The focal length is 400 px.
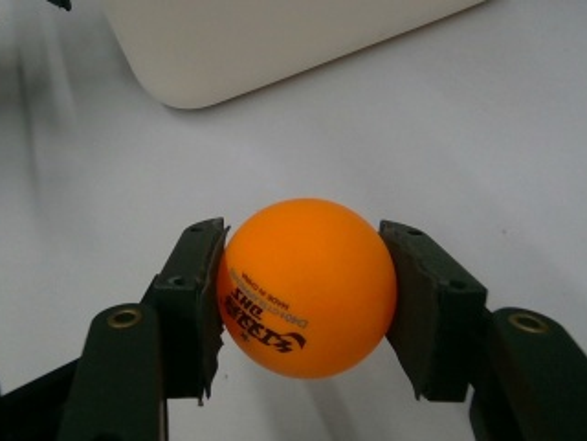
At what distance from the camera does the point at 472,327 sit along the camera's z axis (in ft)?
0.240

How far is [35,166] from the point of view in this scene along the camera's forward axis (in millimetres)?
208

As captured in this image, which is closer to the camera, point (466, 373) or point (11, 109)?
point (466, 373)

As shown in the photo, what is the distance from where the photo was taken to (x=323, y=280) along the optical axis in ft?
0.252

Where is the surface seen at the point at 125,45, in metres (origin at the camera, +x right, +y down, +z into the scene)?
(-0.081, -0.084, 0.185)

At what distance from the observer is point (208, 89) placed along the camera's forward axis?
205mm

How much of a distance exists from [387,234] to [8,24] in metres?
0.344

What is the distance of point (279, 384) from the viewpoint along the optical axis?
0.143 meters

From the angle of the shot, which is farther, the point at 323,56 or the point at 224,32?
the point at 323,56

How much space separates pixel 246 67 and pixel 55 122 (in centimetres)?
12.1

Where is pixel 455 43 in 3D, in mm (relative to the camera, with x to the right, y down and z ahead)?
(95, -104, 241)

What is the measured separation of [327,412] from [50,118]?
22.3 cm

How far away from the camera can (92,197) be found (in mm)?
195

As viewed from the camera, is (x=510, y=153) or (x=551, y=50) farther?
(x=551, y=50)

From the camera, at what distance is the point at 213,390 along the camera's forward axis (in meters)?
0.143

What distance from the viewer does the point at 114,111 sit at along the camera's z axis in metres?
0.228

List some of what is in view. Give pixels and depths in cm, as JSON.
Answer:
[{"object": "orange ping-pong ball", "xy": [305, 283], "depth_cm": 7.6}]
